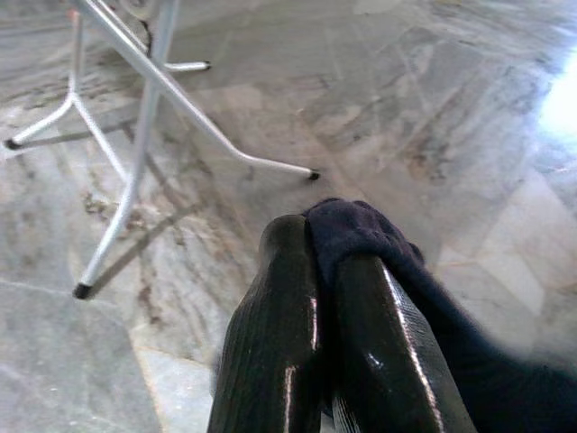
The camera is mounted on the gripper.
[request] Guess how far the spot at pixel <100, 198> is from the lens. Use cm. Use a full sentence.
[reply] The distance from the camera to the spot at pixel <100, 198> comes out to 88.1 cm.
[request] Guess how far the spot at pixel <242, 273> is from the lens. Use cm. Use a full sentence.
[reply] The distance from the camera to the spot at pixel <242, 273> comes out to 79.6 cm.
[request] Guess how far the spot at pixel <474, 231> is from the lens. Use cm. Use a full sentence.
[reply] The distance from the camera to the spot at pixel <474, 231> comes out to 89.8 cm.
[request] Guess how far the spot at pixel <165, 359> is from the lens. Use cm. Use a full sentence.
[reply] The distance from the camera to the spot at pixel <165, 359> comes out to 69.1 cm.
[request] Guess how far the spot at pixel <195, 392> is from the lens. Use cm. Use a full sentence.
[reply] The distance from the camera to the spot at pixel <195, 392> comes out to 66.4 cm.
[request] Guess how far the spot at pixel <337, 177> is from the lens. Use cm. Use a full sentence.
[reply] The distance from the camera to the spot at pixel <337, 177> comes out to 94.7 cm.
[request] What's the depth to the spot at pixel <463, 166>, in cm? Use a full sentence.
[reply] The camera is separated from the spot at pixel <463, 166> by 101.2 cm.
